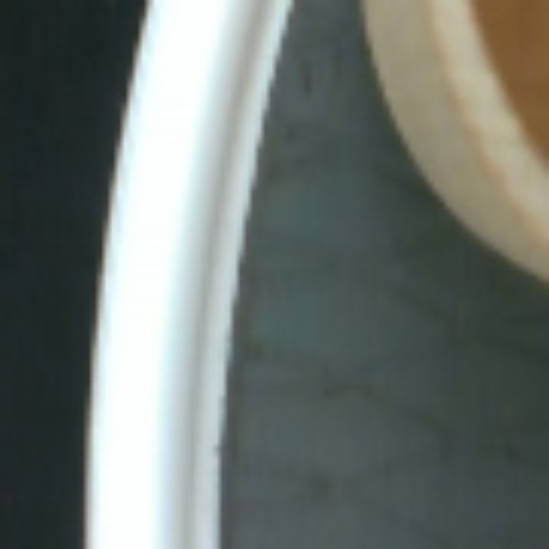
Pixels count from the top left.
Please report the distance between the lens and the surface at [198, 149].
192 mm.

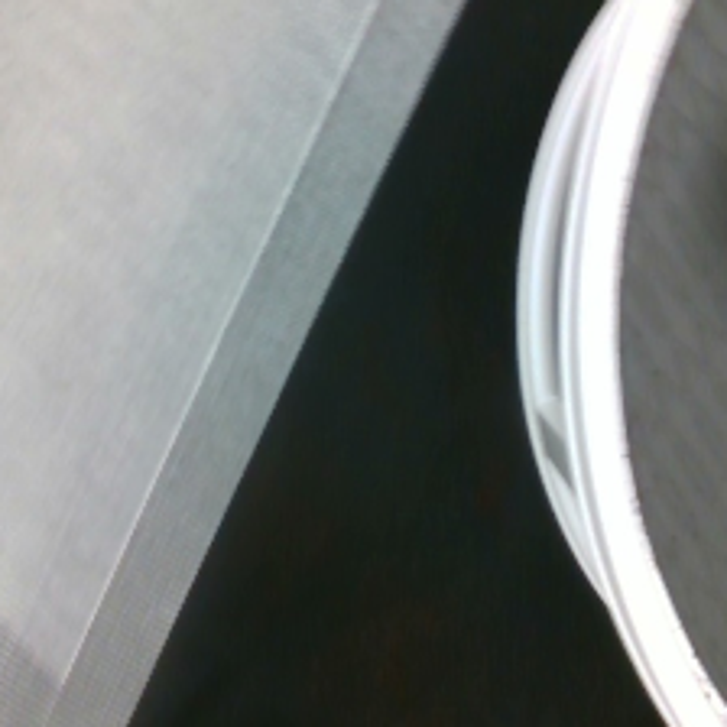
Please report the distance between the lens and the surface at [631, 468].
294 mm.

